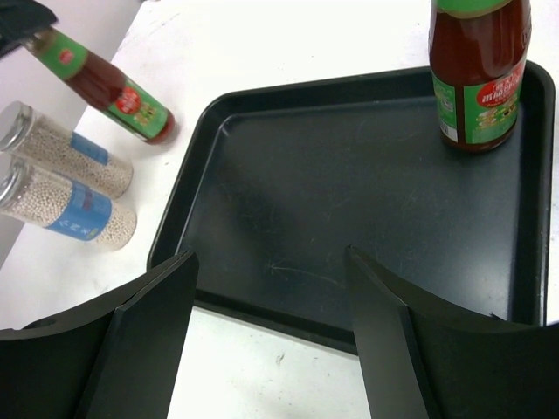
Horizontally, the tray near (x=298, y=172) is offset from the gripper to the right.
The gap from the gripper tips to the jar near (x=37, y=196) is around thirty-one centimetres.
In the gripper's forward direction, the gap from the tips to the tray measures seventeen centimetres.
